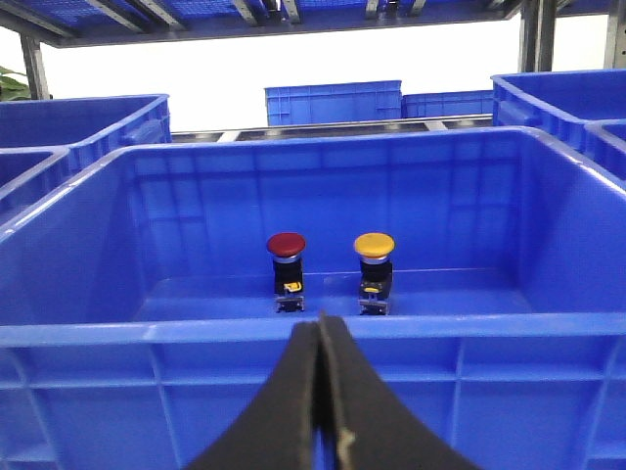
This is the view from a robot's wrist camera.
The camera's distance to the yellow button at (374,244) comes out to 46 centimetres.
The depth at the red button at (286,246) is 47 centimetres.
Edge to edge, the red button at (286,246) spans 4 centimetres.
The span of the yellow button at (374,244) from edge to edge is 4 centimetres.
